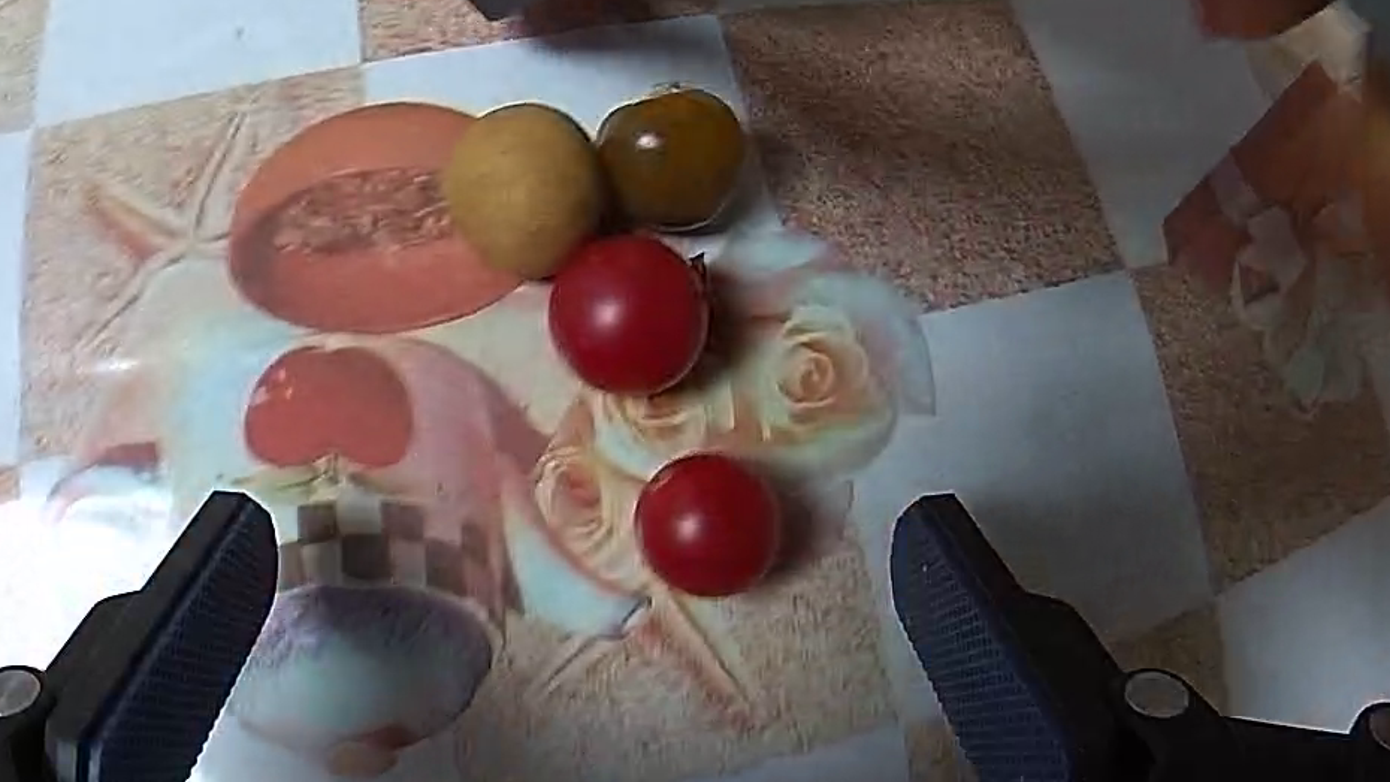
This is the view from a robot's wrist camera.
the dark green-brown tomato @ (671, 157) depth value - 135 mm
the dark green-brown tomato @ (671, 157) width (real) - 22 mm
breadth of the tan longan - 24 mm
the red tomato @ (709, 524) width, estimated - 21 mm
